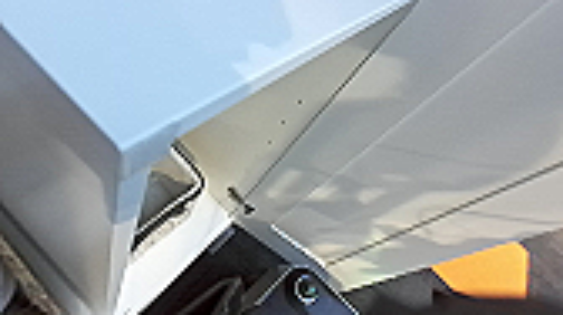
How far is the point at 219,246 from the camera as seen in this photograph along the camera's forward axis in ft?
3.071

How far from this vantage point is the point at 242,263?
94.2cm

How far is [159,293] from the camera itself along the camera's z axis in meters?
0.777

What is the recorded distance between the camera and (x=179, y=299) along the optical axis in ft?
2.673

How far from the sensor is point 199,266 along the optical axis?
88.0 cm

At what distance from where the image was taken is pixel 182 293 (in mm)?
825
